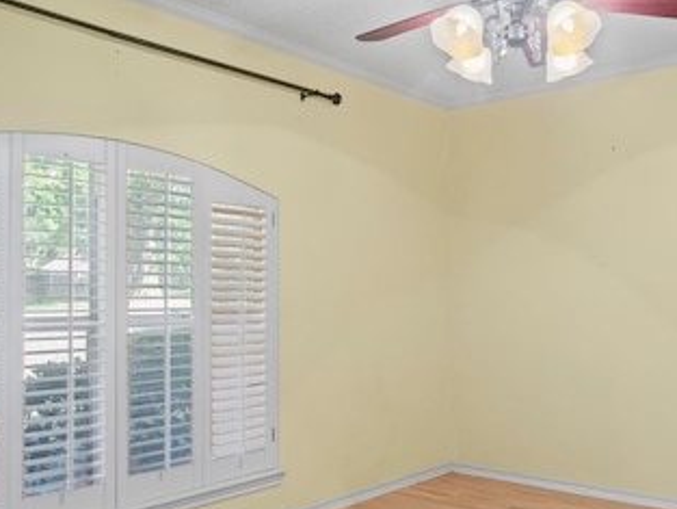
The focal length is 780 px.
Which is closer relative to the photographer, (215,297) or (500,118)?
(215,297)

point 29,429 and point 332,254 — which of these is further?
point 332,254

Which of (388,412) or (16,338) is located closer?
(16,338)

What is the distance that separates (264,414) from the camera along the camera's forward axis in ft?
13.0

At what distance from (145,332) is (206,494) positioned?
0.82m

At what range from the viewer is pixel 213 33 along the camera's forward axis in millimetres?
3894

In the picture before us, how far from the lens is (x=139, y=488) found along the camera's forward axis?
3512 mm

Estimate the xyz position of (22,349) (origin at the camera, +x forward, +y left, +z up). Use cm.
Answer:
(321, 118, -37)

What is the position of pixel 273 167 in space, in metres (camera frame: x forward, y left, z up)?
(4.08, 0.31, 0.44)

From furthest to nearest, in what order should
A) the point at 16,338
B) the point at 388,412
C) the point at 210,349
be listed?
the point at 388,412
the point at 210,349
the point at 16,338

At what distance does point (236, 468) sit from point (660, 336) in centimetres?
231

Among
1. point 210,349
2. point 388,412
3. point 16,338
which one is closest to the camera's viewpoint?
point 16,338

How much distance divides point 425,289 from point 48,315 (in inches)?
92.4

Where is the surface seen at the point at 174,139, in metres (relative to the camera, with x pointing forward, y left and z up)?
(3.71, 0.72, 0.51)

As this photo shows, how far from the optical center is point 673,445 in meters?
3.90

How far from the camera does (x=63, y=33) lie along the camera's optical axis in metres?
3.41

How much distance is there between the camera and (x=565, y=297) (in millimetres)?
4449

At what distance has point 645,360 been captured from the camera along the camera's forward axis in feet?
13.3

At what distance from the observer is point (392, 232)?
4.72 m

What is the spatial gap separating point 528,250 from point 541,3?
2.31 meters

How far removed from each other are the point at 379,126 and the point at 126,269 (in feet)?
6.03

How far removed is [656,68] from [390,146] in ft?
5.29

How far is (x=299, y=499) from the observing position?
4.10 m
